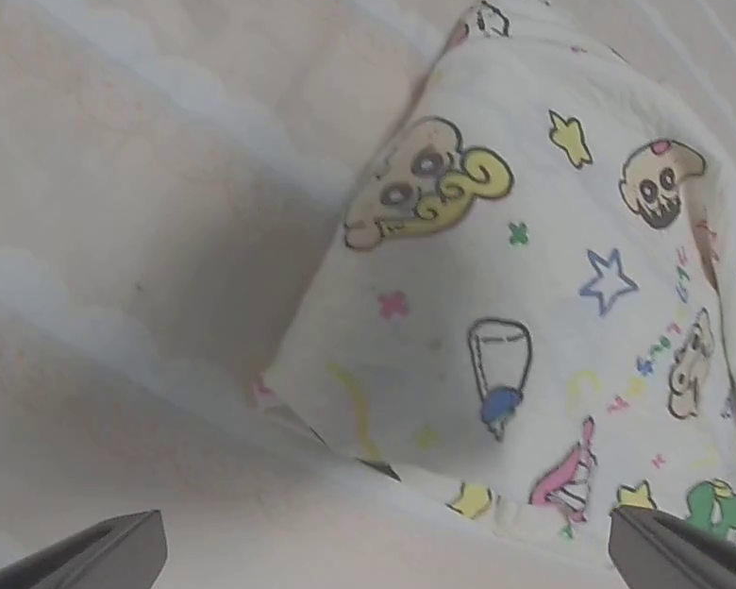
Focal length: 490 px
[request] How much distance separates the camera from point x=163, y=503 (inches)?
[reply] 5.2
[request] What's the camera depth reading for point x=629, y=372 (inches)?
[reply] 6.7
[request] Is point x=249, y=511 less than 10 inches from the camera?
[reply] Yep
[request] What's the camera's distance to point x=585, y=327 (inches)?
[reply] 6.0
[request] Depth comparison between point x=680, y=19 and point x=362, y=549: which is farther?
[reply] point x=680, y=19
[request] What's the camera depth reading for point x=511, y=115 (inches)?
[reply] 5.5
